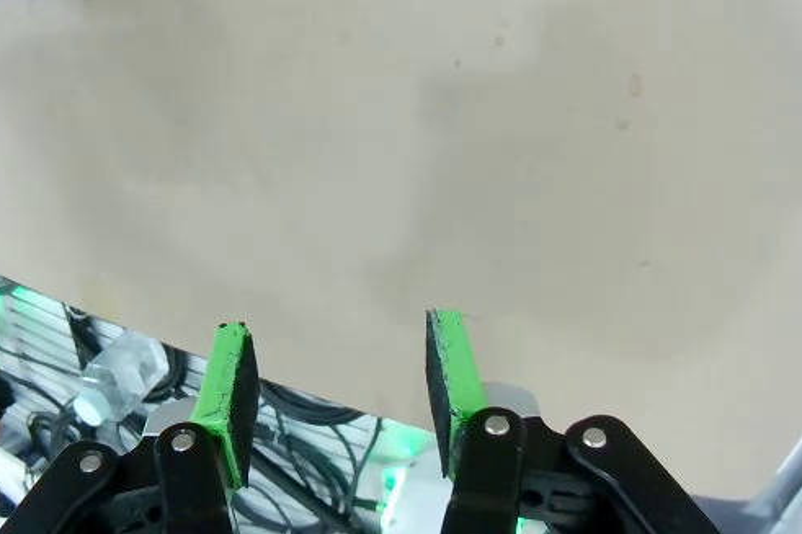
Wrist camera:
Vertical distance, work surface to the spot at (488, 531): 27.3 centimetres.
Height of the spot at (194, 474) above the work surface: 27.4 centimetres.
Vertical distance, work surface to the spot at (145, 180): 0.0 centimetres.
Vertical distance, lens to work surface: 32.6 centimetres.
